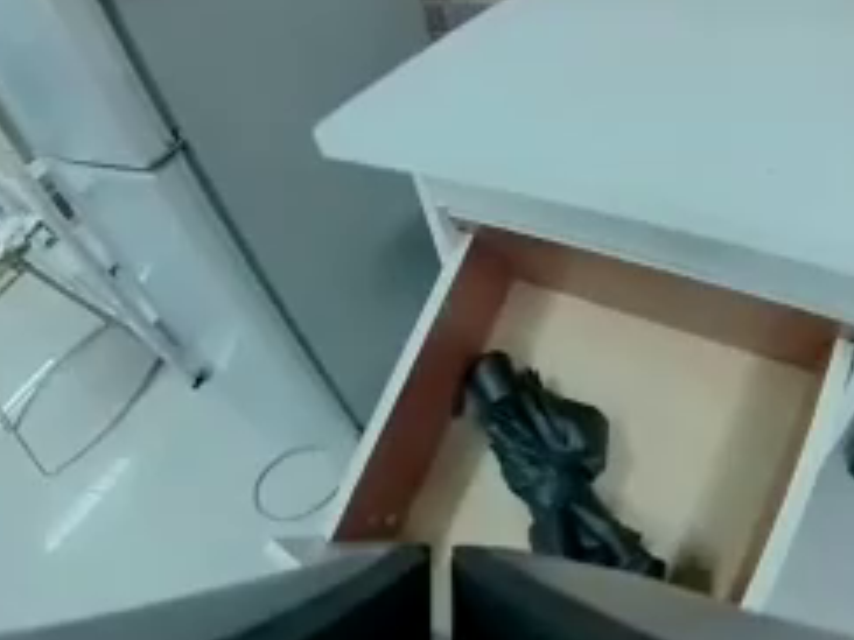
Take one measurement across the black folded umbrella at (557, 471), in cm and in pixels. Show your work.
True size: about 7.7 cm
Endpoints: (513, 492), (608, 447)
Size in pixels = sqrt((608 - 513)^2 + (492 - 447)^2) = 105 px
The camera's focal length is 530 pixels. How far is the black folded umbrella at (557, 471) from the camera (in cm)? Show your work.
Depth = focal length * true size / size in pixels = 530 * 7.7 / 105 = 38.9 cm
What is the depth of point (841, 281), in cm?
22.2
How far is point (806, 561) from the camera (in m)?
0.648
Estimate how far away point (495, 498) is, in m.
0.432
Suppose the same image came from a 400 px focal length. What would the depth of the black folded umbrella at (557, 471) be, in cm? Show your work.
Depth = focal length * true size / size in pixels = 400 * 7.7 / 105 = 29.3 cm
